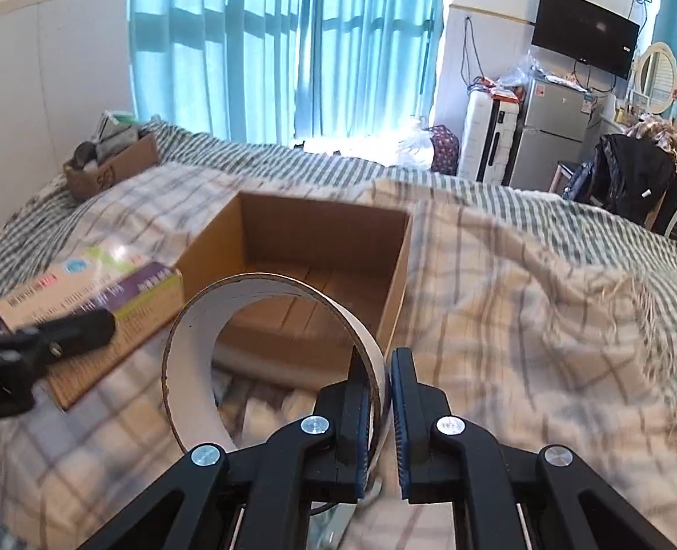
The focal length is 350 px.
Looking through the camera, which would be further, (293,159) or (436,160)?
(436,160)

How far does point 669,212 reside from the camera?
1.56m

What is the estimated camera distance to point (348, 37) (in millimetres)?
2039

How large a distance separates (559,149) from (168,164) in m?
2.01

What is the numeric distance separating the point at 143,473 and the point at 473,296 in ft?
1.31

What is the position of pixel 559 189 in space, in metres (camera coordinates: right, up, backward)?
(1.109, 0.431, -1.492)

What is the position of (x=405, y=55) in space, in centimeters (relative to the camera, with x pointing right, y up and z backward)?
(42.4, 150.6, -205.0)

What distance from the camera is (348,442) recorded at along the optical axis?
0.231 feet

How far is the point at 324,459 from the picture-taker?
68 mm

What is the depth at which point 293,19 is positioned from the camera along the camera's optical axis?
181.1cm

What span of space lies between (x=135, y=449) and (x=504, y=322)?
1.380 ft

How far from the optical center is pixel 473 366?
1.121 ft

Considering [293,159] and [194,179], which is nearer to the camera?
[194,179]

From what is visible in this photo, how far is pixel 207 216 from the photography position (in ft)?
1.76

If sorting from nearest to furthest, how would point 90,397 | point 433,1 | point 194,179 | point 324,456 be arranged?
point 324,456 → point 90,397 → point 194,179 → point 433,1

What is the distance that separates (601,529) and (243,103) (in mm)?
1936

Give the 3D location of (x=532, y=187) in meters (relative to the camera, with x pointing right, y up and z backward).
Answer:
(1.185, 0.539, -1.884)

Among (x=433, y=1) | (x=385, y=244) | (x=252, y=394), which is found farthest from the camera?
(x=433, y=1)

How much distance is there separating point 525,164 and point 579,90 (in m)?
0.59

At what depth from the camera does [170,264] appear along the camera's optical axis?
0.44 meters

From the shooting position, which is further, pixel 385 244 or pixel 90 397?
pixel 385 244

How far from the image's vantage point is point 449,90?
2.03m

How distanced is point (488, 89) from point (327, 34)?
3.875ft
